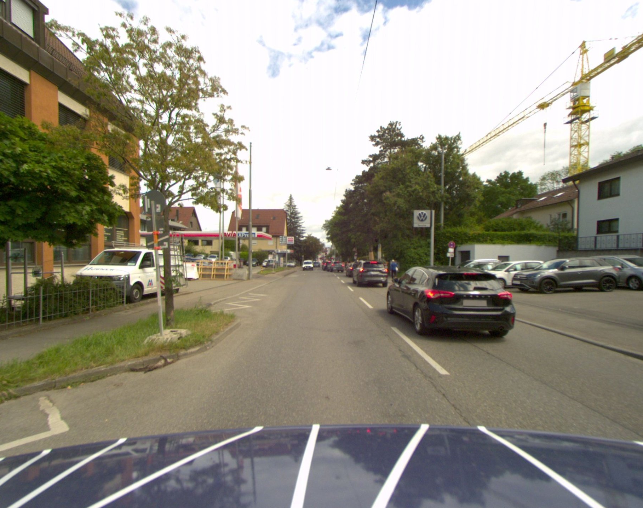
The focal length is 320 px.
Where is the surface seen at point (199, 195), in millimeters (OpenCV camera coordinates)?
(-2958, -1398, 7793)

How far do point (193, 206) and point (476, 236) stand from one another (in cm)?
2710

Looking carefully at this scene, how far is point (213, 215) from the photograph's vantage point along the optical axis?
7353mm

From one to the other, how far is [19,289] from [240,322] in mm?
6559

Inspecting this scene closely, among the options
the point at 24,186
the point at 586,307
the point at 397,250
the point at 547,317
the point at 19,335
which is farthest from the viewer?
the point at 397,250

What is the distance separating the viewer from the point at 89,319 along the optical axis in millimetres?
8066

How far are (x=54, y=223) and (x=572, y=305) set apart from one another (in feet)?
48.3

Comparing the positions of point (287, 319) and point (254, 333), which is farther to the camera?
point (287, 319)

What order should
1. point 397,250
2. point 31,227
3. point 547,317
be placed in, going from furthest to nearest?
1. point 397,250
2. point 547,317
3. point 31,227

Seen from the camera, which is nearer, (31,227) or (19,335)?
(31,227)

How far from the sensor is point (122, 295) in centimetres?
997

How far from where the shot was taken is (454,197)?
3039 centimetres

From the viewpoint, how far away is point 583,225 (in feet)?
84.6

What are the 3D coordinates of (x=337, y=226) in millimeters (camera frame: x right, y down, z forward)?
(2965, -5451, 64405)

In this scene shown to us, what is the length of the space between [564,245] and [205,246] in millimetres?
65676

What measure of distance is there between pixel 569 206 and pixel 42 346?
41.0 m

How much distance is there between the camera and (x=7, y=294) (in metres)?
8.75

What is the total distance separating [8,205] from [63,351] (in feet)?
10.7

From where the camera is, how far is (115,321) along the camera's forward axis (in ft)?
27.5

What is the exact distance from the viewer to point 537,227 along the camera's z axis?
101 feet

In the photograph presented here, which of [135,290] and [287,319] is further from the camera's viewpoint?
[135,290]

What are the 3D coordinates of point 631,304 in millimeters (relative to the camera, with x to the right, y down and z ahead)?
(10233, 1673, 10790)

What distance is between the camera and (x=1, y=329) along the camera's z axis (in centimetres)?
685
